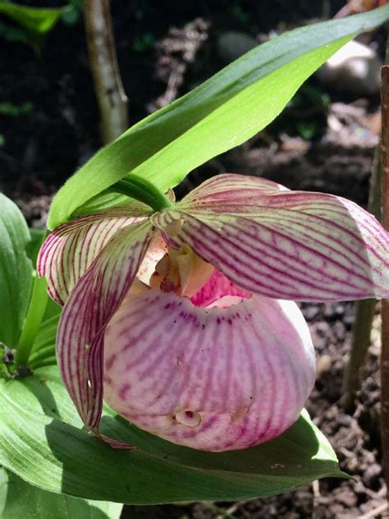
Of the orchid petal at pixel 96,316 and the small stone at pixel 353,70, which has the smaller depth?
orchid petal

In this image, is the spot at 330,342 over 820 mm away from the camera? Answer yes or no.
no

distance the small stone at pixel 353,70 and the spot at 197,273
In mm, please.
440

Compare the depth of the spot at 295,404 and the flower stem at pixel 32,321. Which is farther?
flower stem at pixel 32,321

